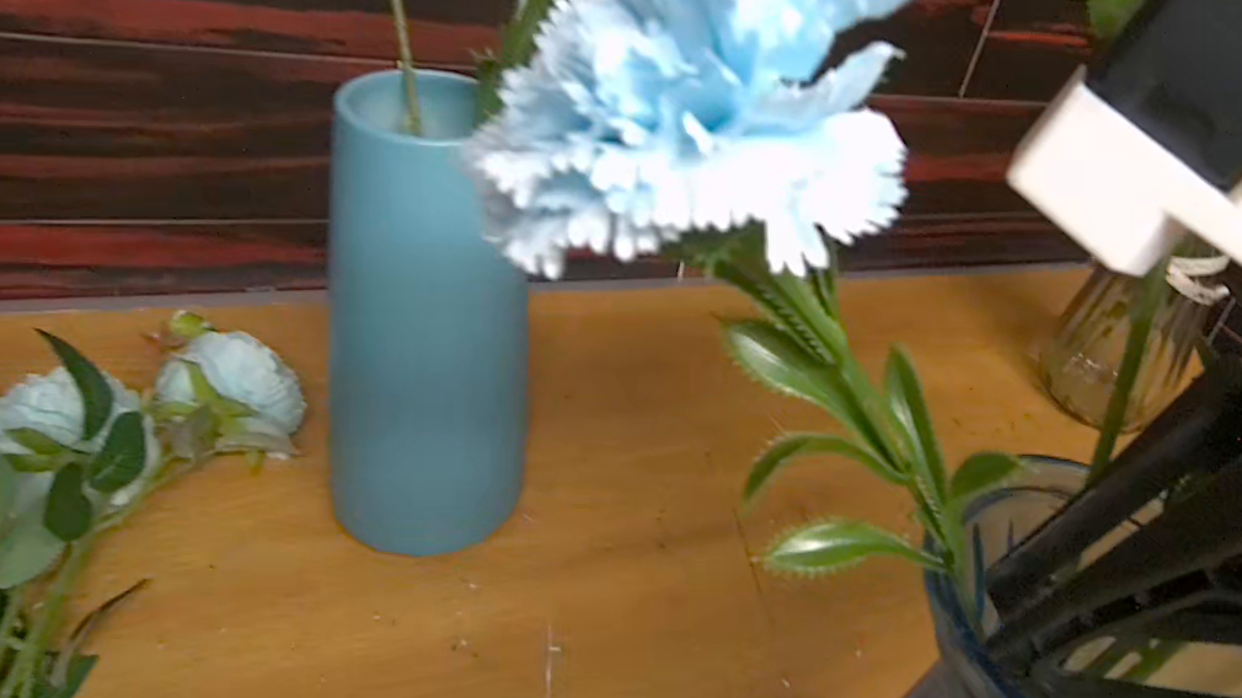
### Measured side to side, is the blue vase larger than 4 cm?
yes

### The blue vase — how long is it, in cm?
22.0 cm

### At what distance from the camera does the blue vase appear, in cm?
34.7 cm

